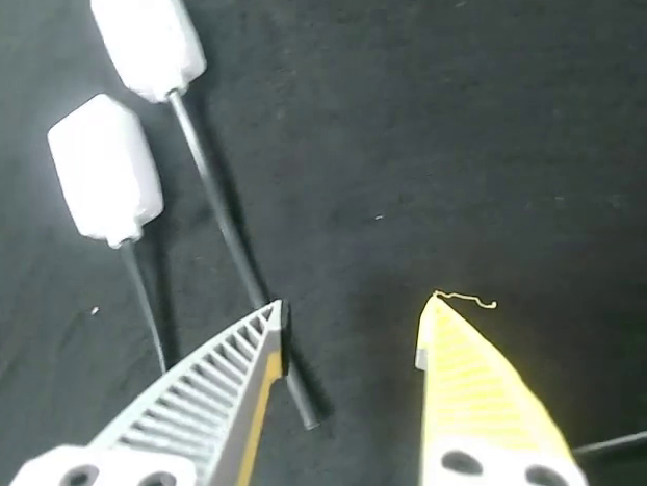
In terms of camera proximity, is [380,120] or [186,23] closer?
[380,120]

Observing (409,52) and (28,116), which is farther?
(28,116)

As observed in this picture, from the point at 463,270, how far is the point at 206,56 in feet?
0.416

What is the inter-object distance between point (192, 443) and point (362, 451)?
0.073 metres

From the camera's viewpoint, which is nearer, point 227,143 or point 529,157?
point 529,157

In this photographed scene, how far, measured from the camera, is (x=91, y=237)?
18.4cm

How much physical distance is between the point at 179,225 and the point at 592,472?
14.7 centimetres

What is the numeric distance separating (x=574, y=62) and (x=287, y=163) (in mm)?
95

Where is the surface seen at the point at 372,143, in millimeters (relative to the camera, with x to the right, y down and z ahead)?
(17, -33, 158)

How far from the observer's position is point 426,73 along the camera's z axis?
15.8 cm

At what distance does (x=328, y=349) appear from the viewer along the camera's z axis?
149 mm

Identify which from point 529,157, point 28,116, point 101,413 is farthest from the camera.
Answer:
point 28,116

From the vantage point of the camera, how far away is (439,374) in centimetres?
9.9

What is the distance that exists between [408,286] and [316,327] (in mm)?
32

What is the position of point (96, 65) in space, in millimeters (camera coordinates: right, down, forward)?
(-99, -78, 204)

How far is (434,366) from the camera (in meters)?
0.102

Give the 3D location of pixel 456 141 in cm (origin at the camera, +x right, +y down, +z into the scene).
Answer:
(4.2, -3.2, 15.1)

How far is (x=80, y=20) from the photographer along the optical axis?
212mm

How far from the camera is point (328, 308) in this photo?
0.151 meters

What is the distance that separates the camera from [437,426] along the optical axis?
0.279 feet

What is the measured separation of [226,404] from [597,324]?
0.330ft

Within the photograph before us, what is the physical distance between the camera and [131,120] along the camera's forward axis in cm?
17.8

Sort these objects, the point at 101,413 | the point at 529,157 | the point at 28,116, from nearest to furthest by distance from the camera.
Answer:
the point at 529,157
the point at 101,413
the point at 28,116
